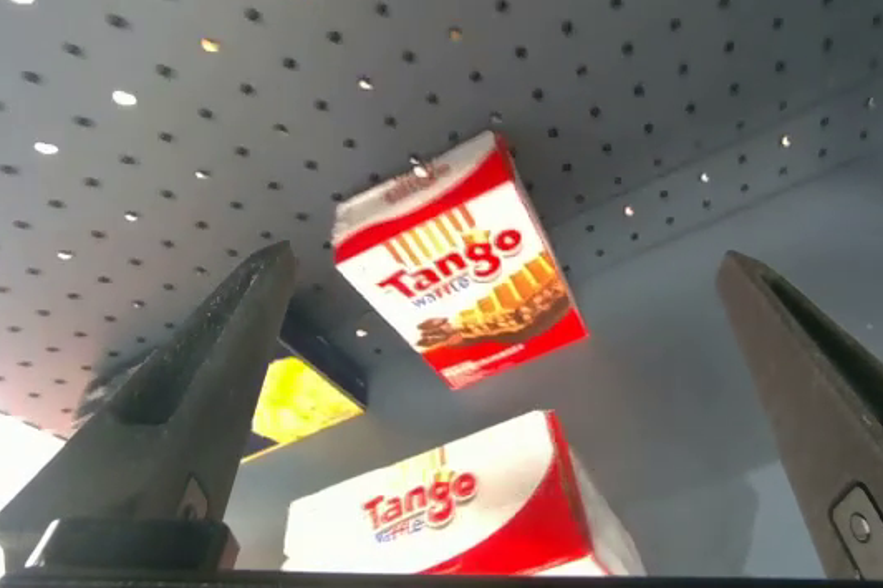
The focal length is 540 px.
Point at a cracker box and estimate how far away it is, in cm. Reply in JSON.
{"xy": [446, 259], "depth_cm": 28.1}
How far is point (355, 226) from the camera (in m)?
0.28
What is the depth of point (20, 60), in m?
0.24
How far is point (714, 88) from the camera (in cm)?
29.6
